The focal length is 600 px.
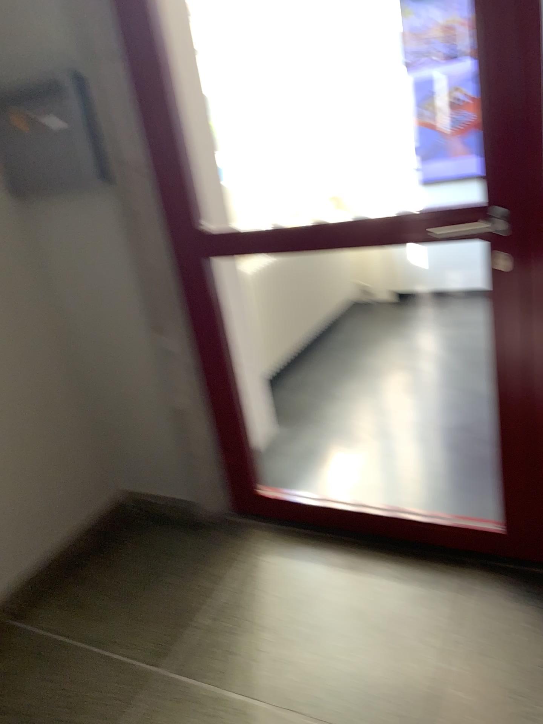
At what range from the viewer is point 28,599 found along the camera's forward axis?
209cm

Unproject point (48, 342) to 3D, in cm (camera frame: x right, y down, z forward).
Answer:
(-82, -6, 222)

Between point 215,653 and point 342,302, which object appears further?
point 342,302

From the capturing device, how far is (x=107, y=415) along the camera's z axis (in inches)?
95.1

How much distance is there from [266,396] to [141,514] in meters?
0.98

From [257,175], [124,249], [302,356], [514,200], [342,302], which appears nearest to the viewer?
[514,200]

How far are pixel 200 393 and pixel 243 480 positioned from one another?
39 cm

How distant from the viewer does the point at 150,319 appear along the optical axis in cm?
207

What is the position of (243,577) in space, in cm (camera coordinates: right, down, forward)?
(-10, 72, 202)

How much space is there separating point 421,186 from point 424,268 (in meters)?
0.59

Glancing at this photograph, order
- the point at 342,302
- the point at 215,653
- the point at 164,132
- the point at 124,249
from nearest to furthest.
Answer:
the point at 215,653 → the point at 164,132 → the point at 124,249 → the point at 342,302

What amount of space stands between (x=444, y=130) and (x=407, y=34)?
633mm

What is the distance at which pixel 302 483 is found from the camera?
247cm

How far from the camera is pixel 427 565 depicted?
1921mm

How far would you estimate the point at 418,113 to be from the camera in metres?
3.95

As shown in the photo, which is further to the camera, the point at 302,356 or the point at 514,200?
the point at 302,356

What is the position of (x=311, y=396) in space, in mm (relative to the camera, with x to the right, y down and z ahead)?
(205, 192, 3215)

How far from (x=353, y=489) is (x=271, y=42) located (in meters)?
3.19

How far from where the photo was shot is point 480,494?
2.06 metres

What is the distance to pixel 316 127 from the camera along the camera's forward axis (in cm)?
430

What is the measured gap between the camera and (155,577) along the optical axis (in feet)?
6.88

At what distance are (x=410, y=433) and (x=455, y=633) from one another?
114 cm

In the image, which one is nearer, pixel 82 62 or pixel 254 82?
pixel 82 62
